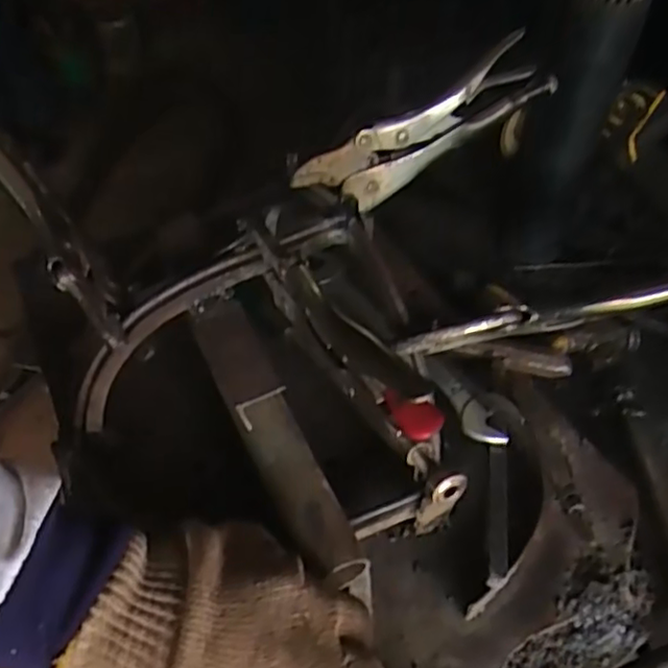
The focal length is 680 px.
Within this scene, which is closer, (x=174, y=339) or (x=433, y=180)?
(x=174, y=339)

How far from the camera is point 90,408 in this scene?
0.380 metres

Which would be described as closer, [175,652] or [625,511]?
[175,652]

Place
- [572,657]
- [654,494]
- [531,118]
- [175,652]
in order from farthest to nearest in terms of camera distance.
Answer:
[531,118] > [654,494] > [572,657] > [175,652]

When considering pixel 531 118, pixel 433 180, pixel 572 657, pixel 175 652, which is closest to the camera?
pixel 175 652

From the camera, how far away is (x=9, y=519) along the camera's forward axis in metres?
0.271

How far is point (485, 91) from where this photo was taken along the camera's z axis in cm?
41.3

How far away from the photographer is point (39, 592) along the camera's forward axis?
0.894ft

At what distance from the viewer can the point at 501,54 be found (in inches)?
15.80

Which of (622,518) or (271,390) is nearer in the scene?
(271,390)

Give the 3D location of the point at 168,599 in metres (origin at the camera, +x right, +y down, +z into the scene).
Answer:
(-0.071, 0.113, 0.288)

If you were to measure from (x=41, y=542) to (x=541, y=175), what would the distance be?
0.399 meters

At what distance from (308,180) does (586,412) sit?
0.253m

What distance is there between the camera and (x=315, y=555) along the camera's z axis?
1.077 ft

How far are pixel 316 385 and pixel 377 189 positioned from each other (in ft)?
0.458

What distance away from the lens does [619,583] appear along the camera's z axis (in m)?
0.371

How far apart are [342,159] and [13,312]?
1305mm

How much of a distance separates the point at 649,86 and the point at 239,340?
368 millimetres

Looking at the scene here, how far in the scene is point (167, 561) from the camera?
0.997 feet

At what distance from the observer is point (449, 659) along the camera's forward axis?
34.4cm

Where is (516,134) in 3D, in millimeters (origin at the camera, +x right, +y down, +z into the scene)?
(136, -149, 504)

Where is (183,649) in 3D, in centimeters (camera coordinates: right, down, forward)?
(-6.1, 12.7, 27.2)

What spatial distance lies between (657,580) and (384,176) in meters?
0.287
